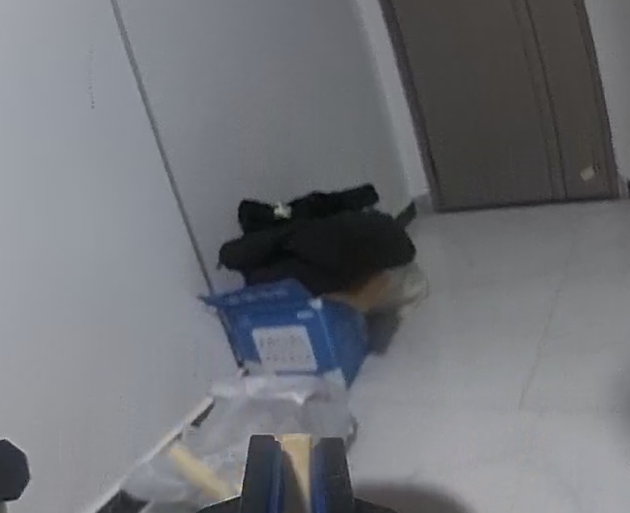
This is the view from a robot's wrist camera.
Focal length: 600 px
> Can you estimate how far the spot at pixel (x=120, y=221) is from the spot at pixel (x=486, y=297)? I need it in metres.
approximately 1.08 m
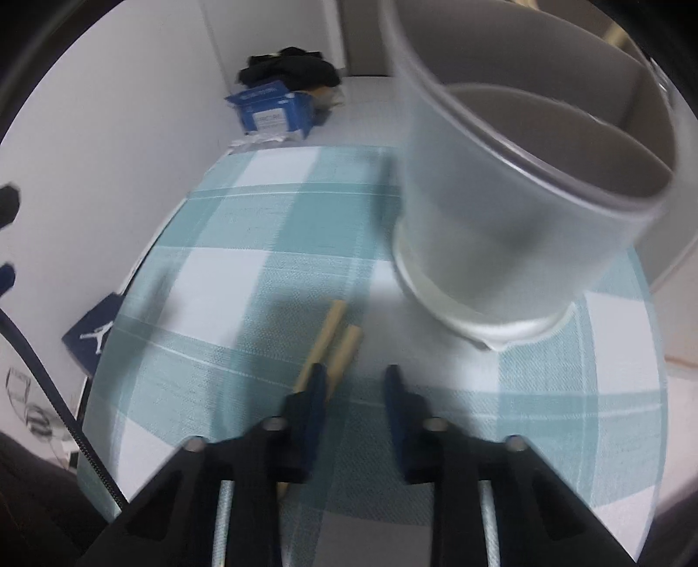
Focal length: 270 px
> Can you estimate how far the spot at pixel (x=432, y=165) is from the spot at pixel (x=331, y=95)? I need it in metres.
approximately 1.52 m
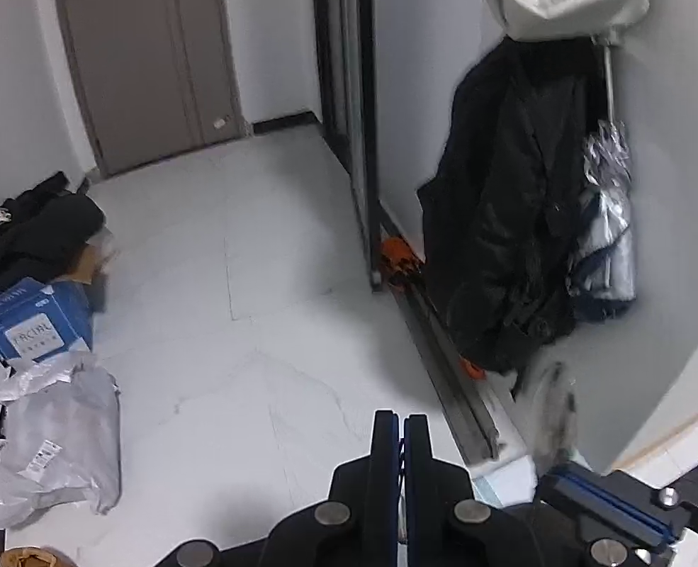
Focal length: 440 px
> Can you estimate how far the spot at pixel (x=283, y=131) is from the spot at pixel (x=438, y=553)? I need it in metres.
approximately 2.37 m
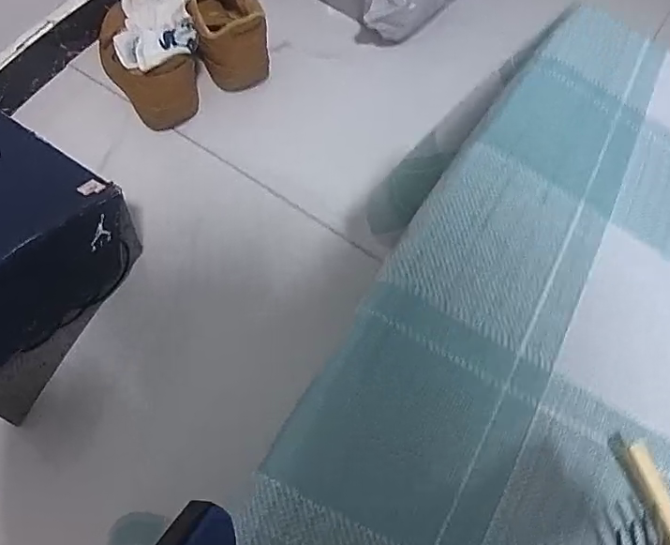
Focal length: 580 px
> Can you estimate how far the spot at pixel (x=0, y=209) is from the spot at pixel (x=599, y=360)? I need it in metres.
approximately 0.50 m
